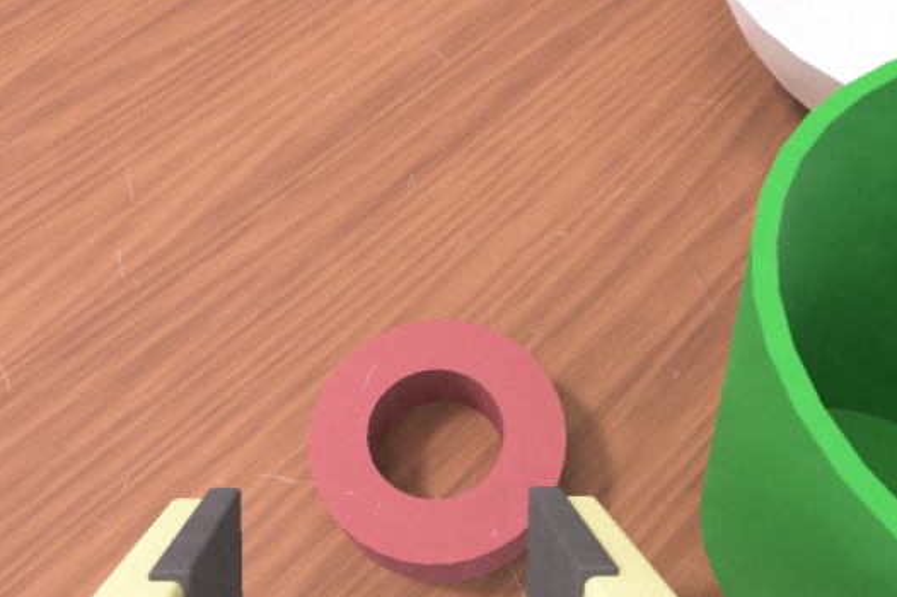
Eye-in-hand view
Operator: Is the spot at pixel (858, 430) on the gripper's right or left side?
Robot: right
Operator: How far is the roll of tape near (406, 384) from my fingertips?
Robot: 5 cm
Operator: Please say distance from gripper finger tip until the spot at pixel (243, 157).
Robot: 16 cm
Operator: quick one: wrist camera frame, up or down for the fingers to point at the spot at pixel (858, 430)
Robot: up
